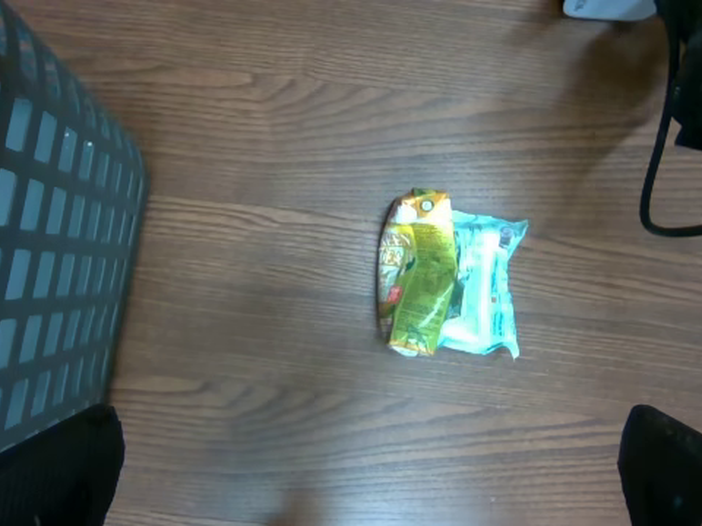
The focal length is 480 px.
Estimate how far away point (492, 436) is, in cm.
43.1
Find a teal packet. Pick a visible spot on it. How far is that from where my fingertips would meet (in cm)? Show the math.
Where the fingertips would meet: at (357, 432), depth ≈ 9.5 cm
Teal packet: at (480, 328), depth ≈ 40.1 cm
Ahead = object depth - fingertip depth = 40.1 - 9.5 = 30.6 cm
Right of the fingertips ≈ 10.0 cm
Down from the fingertips ≈ 2.0 cm
Total distance = sqrt(ahead^2 + right^2 + down^2) = sqrt(30.6^2 + 10.0^2 + 2.0^2) = 32.3 cm
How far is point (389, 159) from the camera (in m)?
0.440
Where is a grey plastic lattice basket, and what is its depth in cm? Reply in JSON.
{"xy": [21, 176], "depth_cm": 22.9}
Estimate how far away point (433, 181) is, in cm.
44.0
